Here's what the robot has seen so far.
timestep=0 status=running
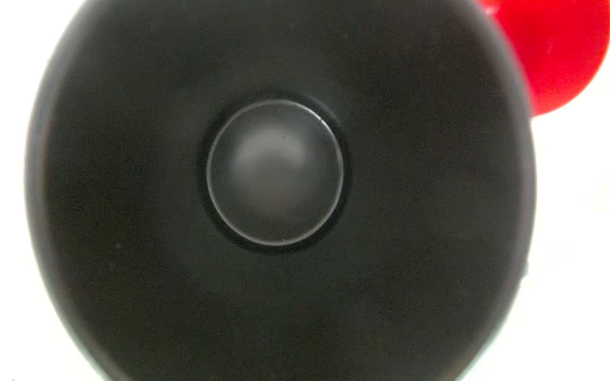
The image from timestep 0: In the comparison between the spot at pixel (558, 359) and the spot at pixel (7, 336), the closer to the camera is the spot at pixel (7, 336).
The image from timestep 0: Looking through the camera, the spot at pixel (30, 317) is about 175mm away.
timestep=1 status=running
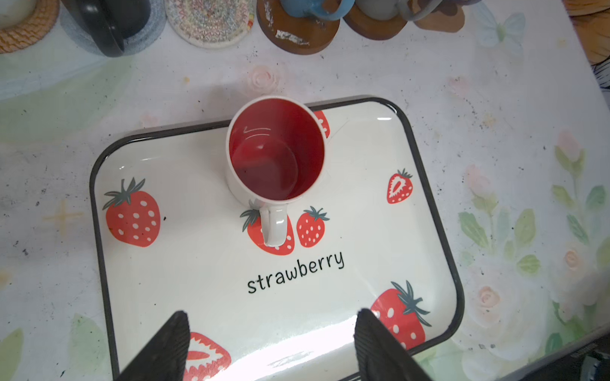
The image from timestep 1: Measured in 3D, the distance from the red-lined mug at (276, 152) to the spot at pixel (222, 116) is 73mm.
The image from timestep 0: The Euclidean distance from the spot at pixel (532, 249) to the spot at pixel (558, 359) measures 86mm.
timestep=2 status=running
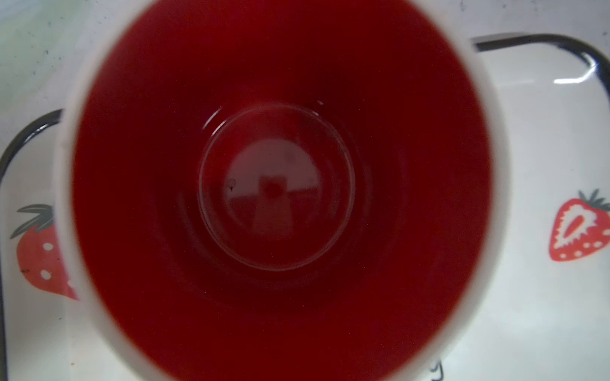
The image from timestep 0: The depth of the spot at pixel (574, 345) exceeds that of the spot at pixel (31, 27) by 71mm.
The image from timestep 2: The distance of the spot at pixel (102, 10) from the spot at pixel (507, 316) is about 301mm.
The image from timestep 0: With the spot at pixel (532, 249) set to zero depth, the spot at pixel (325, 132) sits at -92mm.
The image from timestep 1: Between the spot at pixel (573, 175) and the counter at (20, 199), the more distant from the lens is the spot at pixel (573, 175).
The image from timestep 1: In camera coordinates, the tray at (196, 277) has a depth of 239mm.
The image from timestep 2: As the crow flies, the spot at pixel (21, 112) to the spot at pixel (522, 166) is 307mm.
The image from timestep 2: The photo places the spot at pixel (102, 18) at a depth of 145mm.
